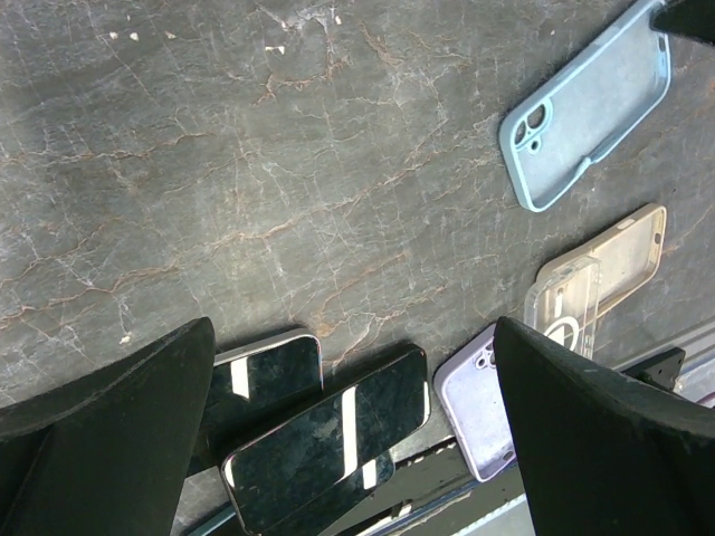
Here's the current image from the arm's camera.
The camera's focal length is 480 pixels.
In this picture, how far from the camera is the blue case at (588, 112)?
33.4 cm
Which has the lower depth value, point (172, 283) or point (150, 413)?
Point (150, 413)
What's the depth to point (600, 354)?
47.0 cm
